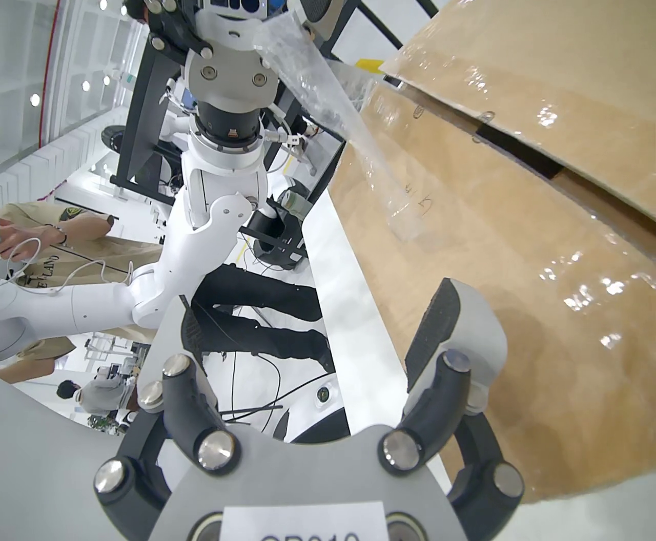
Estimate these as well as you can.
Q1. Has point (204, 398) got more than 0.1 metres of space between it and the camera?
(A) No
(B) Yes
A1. A

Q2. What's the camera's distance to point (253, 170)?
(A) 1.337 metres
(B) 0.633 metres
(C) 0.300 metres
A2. C

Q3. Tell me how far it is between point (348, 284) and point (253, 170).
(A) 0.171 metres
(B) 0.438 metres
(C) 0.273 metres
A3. C

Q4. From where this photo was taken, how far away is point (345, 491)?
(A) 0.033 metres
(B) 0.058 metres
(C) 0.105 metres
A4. B

